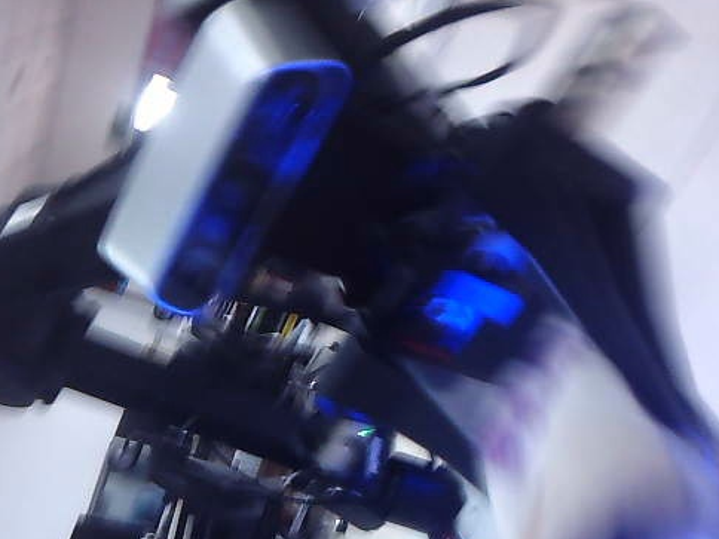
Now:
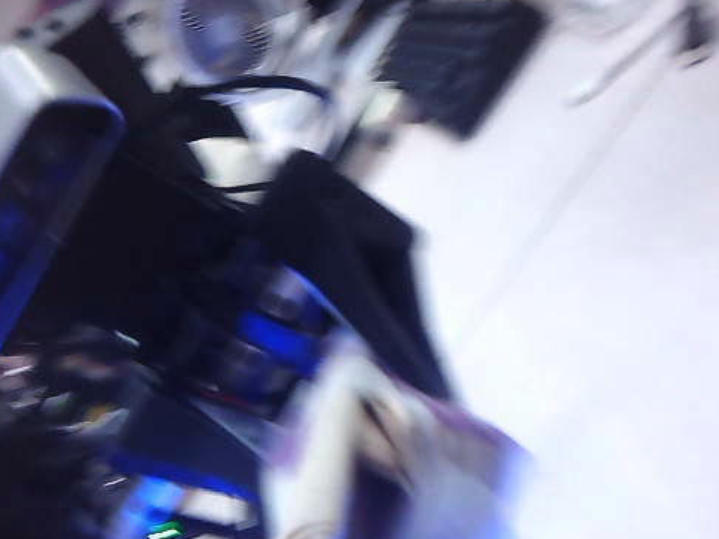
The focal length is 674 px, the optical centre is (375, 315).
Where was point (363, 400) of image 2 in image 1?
moved
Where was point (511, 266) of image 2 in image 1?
[708, 132]
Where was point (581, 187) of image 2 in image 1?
out of view
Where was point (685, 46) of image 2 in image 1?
out of view
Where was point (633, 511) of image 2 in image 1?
out of view
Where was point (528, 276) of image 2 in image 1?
out of view
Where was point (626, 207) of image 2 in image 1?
out of view
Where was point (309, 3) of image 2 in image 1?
out of view
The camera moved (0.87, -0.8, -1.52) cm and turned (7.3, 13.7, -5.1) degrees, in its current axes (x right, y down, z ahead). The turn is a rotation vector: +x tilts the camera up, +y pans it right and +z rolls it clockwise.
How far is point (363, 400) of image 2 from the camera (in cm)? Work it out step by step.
Match in image 1: it moved, so can't triangulate
Depth by eye: about 13.4 cm
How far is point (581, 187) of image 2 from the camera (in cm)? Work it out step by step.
Match in image 1: out of view, so can't triangulate
Depth by eye: about 46.9 cm
